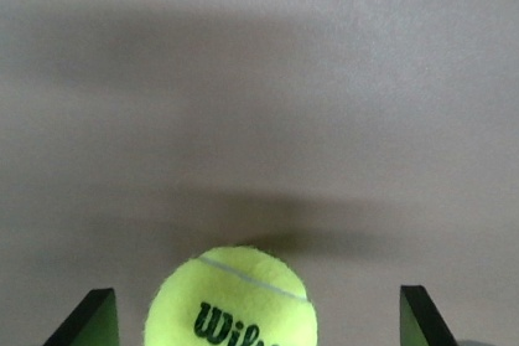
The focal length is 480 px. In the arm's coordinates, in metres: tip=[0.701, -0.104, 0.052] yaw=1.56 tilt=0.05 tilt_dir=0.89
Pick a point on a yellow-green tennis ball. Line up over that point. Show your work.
Yellow-green tennis ball: pixel (231, 329)
Going straight down, the gripper lands at: (259, 276)
Offset right in the image ~ -0.009 m
Offset up in the image ~ -0.011 m
Image right, in the arm's axes = (cos(yaw), sin(yaw)) = (cos(1.56), sin(1.56)) = (0.011, 1.000)
Image up, in the arm's axes = (-sin(yaw), cos(yaw)) = (-1.000, 0.011)
Move = offset right * image right + offset up * image up = -0.009 * (0.011, 1.000) + (-0.011) * (-1.000, 0.011) = (0.011, -0.009) m
Goal = tip + move = (0.701, -0.104) + (0.011, -0.009) = (0.712, -0.113) m
Length of the move = sqrt(0.011**2 + (-0.009)**2) = 0.014 m
Lined up before moving (within 0.02 m)? 0.014 < 0.02, so yes
